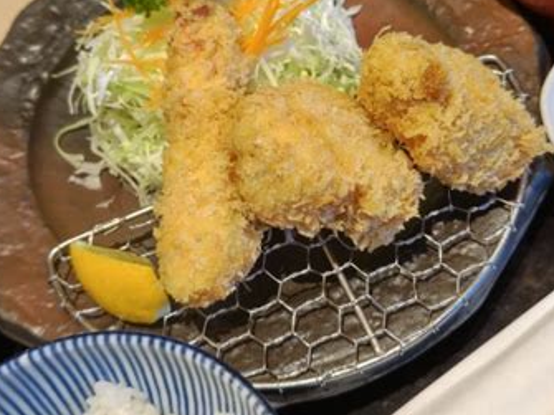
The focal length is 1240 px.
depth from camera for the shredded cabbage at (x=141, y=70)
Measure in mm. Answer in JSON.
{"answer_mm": 502}
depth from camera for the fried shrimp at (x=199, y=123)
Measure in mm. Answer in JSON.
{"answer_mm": 455}
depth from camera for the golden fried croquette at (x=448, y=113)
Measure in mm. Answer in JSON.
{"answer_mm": 425}
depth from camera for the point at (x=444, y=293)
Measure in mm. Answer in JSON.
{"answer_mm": 422}
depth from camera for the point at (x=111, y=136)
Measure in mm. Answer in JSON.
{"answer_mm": 497}
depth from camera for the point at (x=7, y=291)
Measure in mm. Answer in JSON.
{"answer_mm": 444}
